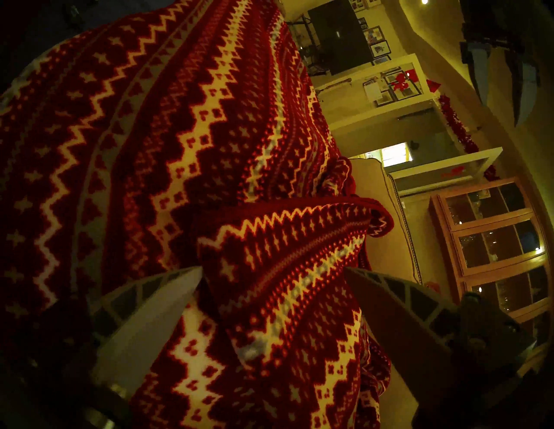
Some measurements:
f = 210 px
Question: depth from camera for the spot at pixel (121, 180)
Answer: 11.4 cm

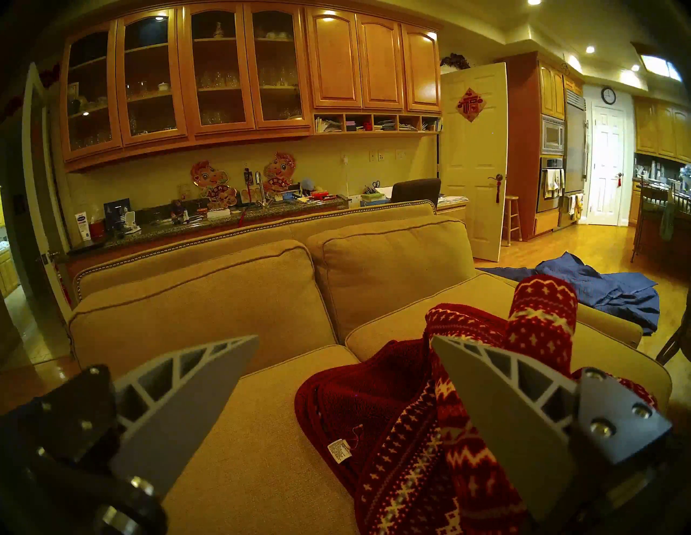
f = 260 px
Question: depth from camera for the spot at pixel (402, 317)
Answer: 70.1 cm

